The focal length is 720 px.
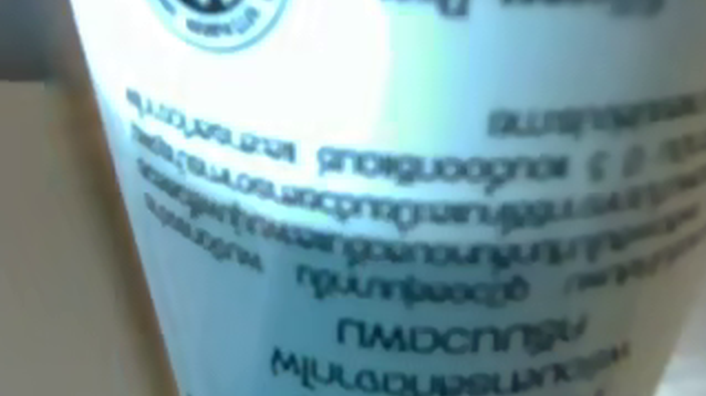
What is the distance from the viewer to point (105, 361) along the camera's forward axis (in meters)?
0.291

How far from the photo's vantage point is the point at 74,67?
314 mm

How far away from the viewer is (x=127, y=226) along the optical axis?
12.53 inches

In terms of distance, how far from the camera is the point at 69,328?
0.925ft

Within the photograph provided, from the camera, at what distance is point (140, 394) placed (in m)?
0.299

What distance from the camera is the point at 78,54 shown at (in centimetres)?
31.1

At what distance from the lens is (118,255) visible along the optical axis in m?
0.310

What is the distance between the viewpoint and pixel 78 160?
308 millimetres
